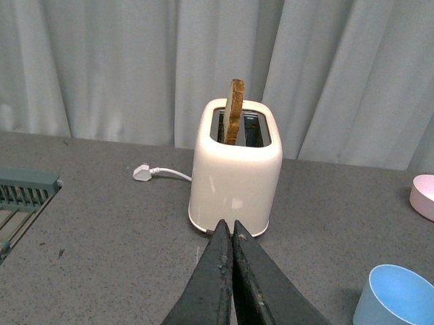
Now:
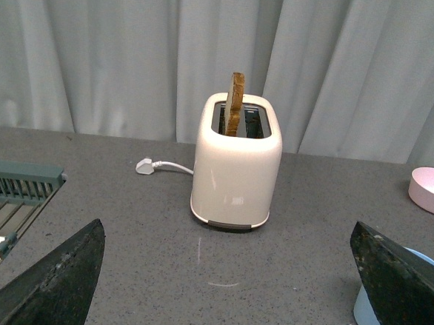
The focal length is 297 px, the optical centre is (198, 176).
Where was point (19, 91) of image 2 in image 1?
[15, 95]
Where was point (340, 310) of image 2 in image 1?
[341, 324]
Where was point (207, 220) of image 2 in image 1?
[205, 230]
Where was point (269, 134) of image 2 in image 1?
[269, 142]
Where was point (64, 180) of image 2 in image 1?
[59, 186]
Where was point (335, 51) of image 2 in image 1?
[335, 57]
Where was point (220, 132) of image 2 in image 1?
[219, 139]
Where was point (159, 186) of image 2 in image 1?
[157, 193]
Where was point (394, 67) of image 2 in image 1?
[395, 73]
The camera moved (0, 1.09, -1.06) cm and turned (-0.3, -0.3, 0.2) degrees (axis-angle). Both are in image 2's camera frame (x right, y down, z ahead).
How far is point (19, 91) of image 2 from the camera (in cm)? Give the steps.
Match in image 1: (15, 95)
Lens distortion: small
Corrected for the turn = (15, 95) rotated by (0.3, 0.3, -0.2) degrees = (17, 94)
Parallax in y = 94 - 91 = 3 px, too small to triangulate
Estimated depth ≈ 73.4 cm
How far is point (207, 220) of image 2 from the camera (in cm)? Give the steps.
Match in image 1: (205, 230)
Lens distortion: small
Corrected for the turn = (205, 230) rotated by (0.3, 0.3, -0.2) degrees = (207, 228)
Parallax in y = 228 - 220 = 8 px, too small to triangulate
Estimated depth ≈ 48.6 cm
